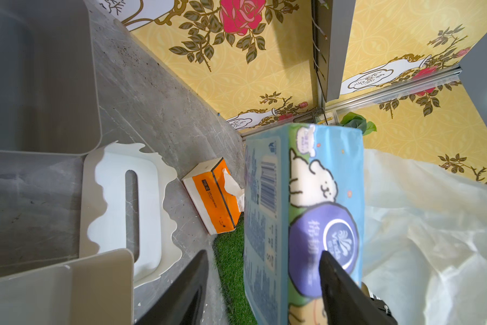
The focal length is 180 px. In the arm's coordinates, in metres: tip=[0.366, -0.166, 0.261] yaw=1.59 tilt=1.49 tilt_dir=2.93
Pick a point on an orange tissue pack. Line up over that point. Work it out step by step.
Orange tissue pack: at (214, 197)
Spot straight below the gripper: left of the image
Gap right in the image: about 0.183 m
Gap up in the image: about 0.223 m
Image right, in the arm's axes = (cos(yaw), sin(yaw)) = (cos(1.59), sin(1.59)) = (-0.019, 1.000)
Image up, in the arm's axes = (-sin(yaw), cos(yaw)) = (-1.000, -0.019)
Move = gap right * image right + gap up * image up = 0.183 * (-0.019, 1.000) + 0.223 * (-1.000, -0.019) = (-0.226, 0.179) m
Target = tip + move = (0.366, -0.166) + (-0.226, 0.179) = (0.140, 0.013) m
Distance to move = sqrt((-0.226)^2 + 0.179^2) = 0.288 m
Lined up already (within 0.02 m)? 0.288 >= 0.02, so no
